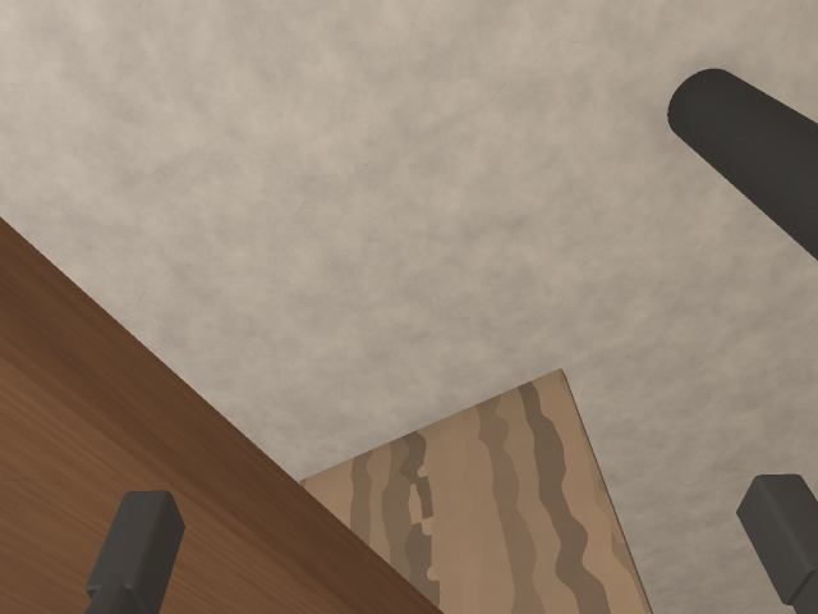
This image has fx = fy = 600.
Operator: Along the approach axis only, how far from the fingertips to the spot at (326, 580) in centimeters?
Robot: 2.4 cm
Operator: How far forward along the approach axis does the spot at (35, 306) sit relative to the gripper's fingertips in centimeters?
Robot: 3.5 cm
Operator: What lateral offset separates the spot at (18, 339) from the gripper's fingertips in centimeters?
Robot: 8.9 cm left
